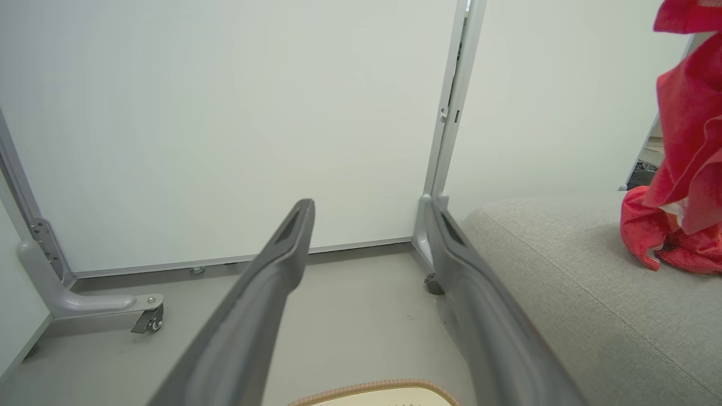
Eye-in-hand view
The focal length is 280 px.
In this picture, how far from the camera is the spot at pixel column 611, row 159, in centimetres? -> 107.2 cm.
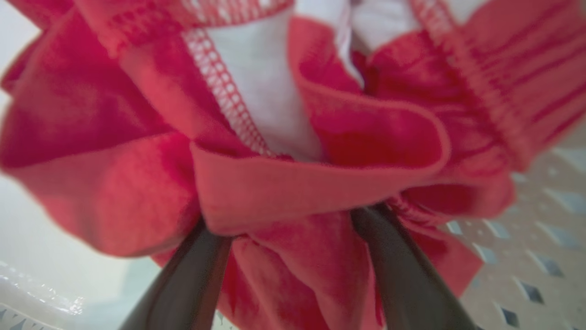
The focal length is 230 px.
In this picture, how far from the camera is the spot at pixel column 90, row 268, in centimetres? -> 15.8 cm.
